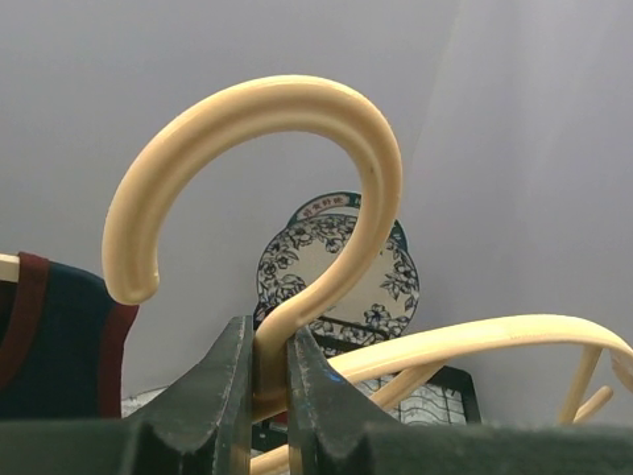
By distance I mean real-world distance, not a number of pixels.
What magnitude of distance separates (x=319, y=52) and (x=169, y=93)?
0.794ft

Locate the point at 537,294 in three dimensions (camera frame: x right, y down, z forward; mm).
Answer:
(366, 96, 883)

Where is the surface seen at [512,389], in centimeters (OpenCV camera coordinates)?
(35.5, 27.8, 95.2)

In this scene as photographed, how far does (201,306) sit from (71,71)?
1.428 feet

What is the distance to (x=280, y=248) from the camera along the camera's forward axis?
0.69 m

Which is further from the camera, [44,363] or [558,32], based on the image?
[558,32]

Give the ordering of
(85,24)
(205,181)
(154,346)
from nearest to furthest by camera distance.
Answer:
(85,24)
(205,181)
(154,346)

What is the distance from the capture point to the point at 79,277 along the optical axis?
0.32 metres

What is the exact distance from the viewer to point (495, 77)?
0.88 meters

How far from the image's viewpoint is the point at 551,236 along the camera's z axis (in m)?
0.85

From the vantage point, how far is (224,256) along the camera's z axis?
0.85m

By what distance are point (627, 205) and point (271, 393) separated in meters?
0.77

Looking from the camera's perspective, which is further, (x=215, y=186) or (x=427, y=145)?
(x=427, y=145)

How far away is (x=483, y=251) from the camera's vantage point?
0.95m

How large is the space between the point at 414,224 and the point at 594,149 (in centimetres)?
36.2

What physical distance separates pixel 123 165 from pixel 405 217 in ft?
1.97

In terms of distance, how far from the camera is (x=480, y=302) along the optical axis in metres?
0.97

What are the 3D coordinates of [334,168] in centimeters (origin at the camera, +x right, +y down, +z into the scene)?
(2.9, -12.0, 91.8)

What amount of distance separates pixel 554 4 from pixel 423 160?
1.071 ft

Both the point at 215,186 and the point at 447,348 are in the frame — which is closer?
the point at 447,348

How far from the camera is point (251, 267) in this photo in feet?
2.97

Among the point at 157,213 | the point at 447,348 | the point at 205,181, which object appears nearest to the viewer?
the point at 157,213

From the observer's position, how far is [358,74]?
0.84 m
